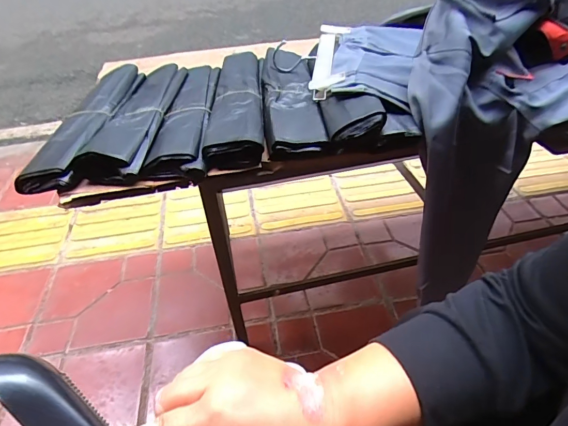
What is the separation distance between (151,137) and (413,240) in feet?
2.88

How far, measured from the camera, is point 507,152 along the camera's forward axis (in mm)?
571

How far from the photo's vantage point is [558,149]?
1.867 feet

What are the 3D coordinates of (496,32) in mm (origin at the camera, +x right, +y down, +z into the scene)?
(305, -260, 535)

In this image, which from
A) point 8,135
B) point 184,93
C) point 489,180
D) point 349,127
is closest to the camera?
point 349,127

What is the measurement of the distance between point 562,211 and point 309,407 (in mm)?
1419

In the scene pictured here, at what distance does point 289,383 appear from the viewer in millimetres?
268

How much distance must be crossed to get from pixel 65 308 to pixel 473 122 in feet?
3.51

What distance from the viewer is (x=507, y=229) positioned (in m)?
1.27

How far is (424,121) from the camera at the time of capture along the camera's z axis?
548 mm

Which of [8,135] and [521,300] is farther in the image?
[8,135]

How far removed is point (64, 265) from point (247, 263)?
0.55 metres

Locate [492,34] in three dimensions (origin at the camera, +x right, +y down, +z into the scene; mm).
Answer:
(299, -256, 534)

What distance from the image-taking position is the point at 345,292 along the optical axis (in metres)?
1.01

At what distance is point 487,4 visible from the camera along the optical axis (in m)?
0.56

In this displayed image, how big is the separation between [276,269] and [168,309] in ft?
1.05

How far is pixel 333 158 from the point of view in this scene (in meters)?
0.55

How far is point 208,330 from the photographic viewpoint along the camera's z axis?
0.95m

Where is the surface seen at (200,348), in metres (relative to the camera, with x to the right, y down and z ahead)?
(-0.208, 0.339, 0.930)

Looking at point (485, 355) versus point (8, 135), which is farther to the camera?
point (8, 135)

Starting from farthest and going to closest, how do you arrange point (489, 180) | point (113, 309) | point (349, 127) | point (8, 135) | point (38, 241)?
point (8, 135) → point (38, 241) → point (113, 309) → point (489, 180) → point (349, 127)

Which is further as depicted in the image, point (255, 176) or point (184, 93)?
point (184, 93)

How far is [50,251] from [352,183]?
102.3 centimetres
